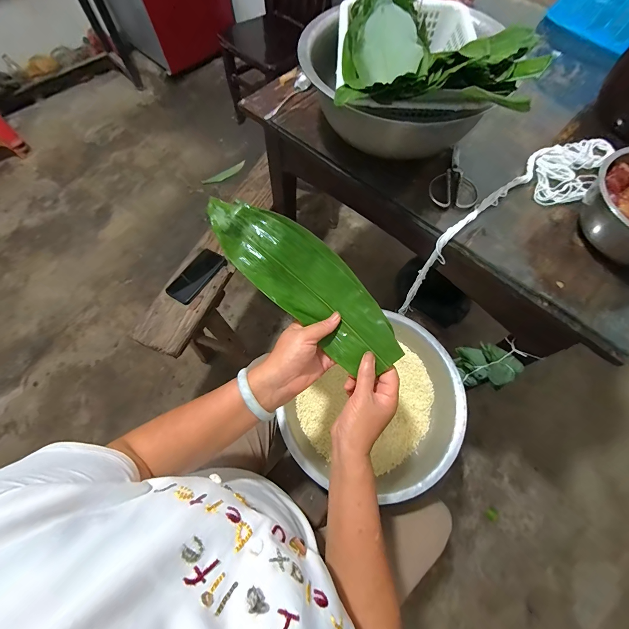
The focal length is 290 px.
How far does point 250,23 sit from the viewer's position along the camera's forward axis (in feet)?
5.087

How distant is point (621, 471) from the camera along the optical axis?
3.505 feet

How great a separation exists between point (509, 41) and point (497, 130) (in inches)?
9.38

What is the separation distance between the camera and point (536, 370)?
1.199 metres

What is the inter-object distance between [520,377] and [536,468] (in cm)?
33.6

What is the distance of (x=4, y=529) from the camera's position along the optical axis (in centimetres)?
18.6

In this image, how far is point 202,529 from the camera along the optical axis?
245 millimetres

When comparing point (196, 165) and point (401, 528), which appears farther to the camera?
point (196, 165)

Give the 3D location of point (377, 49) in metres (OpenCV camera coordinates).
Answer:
(0.083, -0.348, 0.386)

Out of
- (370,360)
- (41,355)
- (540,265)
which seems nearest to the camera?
(370,360)

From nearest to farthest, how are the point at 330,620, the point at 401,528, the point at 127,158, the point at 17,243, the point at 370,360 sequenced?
the point at 330,620 < the point at 370,360 < the point at 401,528 < the point at 17,243 < the point at 127,158

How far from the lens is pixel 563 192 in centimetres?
48.8

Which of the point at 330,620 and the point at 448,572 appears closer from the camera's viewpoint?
the point at 330,620

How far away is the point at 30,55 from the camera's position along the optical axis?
163.2 centimetres

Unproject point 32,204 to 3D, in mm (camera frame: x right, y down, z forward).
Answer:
(-1368, -535, 1430)

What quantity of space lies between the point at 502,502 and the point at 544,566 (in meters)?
0.208

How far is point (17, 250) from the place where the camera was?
1.404 metres

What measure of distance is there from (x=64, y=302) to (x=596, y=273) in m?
1.701

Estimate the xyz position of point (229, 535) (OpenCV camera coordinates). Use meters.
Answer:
(-0.076, 0.196, 0.262)

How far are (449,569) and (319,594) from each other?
954 millimetres

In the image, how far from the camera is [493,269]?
1.485 feet

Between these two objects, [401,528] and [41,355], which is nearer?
[401,528]

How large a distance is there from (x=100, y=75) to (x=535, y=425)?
2.928 metres
